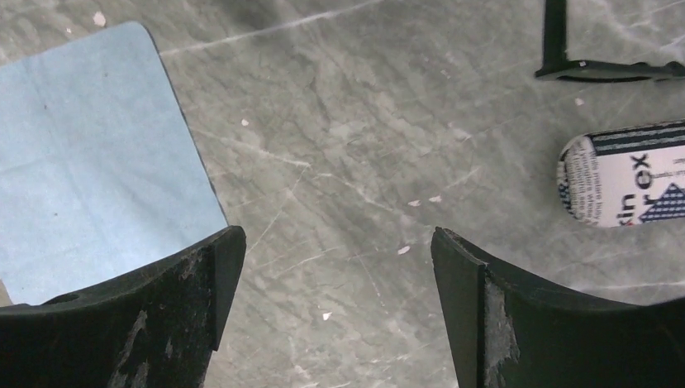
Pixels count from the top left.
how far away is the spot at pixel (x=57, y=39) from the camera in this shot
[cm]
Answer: About 20.5 centimetres.
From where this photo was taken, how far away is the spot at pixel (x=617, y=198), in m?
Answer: The camera is 0.207 metres from the spot at pixel (x=617, y=198).
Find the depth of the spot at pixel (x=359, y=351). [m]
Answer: Approximately 0.243 metres.
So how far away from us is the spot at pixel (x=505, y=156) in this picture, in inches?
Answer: Approximately 9.3 inches.
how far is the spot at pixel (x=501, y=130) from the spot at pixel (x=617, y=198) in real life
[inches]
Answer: roughly 3.1 inches
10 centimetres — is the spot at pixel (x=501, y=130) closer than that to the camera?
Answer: No.
